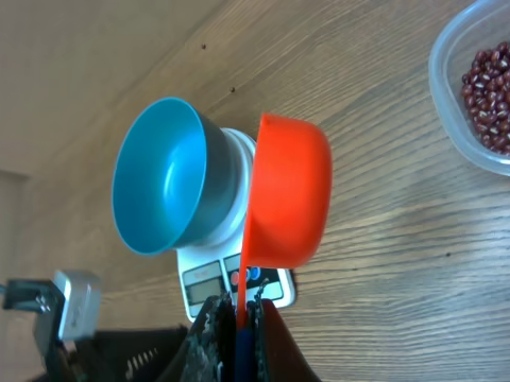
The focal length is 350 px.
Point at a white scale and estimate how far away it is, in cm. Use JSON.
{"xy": [211, 276], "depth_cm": 39.2}
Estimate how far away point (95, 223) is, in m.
0.639
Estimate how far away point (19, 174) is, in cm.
89.9
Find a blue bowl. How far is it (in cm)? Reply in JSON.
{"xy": [173, 187], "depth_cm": 43.3}
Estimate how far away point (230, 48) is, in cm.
47.8
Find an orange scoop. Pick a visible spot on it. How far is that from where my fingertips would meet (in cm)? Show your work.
Where the fingertips would meet: pixel (249, 316), depth ≈ 9.5 cm
Orange scoop: pixel (287, 212), depth ≈ 11.5 cm
Forward = object depth − fingertip depth = 11.5 − 9.5 = 2.0 cm
Right of the fingertips ≈ 1.3 cm
Down from the fingertips ≈ -2.7 cm
Straight-line distance = √(forward² + right² + down²) = √(2.0² + 1.3² + (-2.7)²) = 3.6 cm
